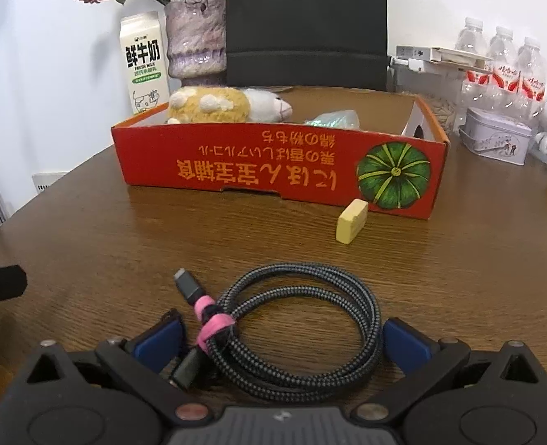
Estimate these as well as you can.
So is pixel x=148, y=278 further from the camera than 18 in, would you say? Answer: no
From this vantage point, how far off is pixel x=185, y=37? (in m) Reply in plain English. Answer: Pixel x=185, y=37 appears at a camera distance of 0.432 m.
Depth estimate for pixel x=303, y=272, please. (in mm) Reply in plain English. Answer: The range from the camera to pixel x=303, y=272 is 184 mm.
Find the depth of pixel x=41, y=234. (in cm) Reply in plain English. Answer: The depth of pixel x=41, y=234 is 26.3 cm.
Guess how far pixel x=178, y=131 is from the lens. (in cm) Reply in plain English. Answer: Pixel x=178, y=131 sits 26.5 cm from the camera.
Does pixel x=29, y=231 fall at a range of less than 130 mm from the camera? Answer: no
